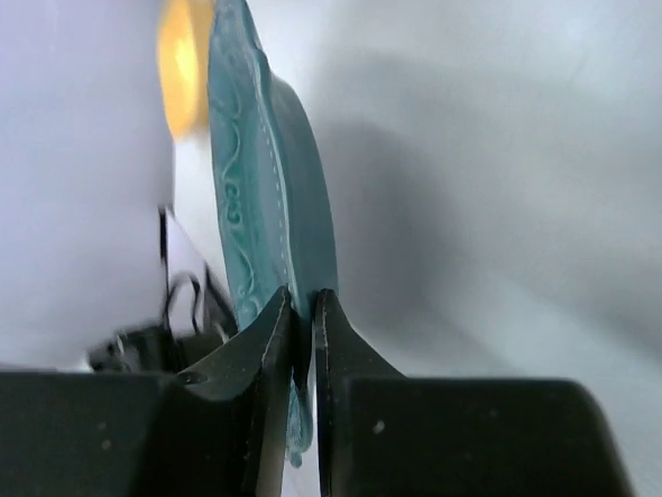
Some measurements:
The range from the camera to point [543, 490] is 2.9 cm.
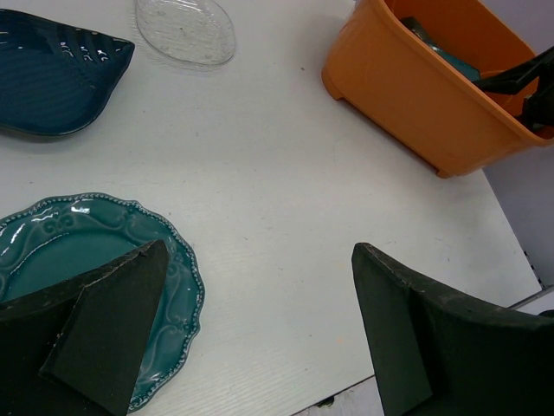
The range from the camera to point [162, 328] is 32.9 cm.
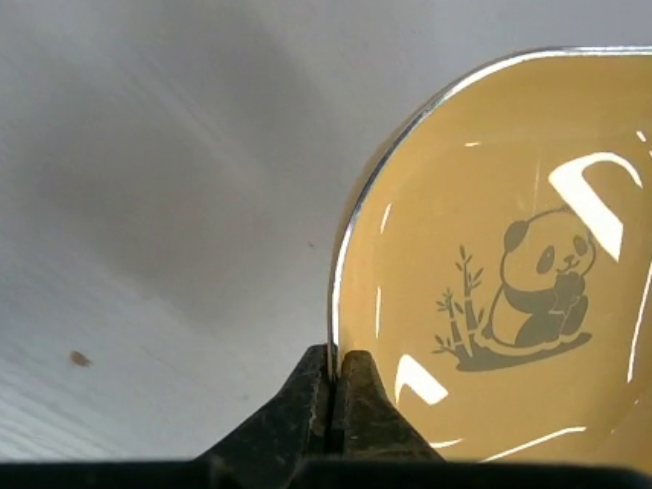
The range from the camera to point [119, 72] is 20.0 cm.
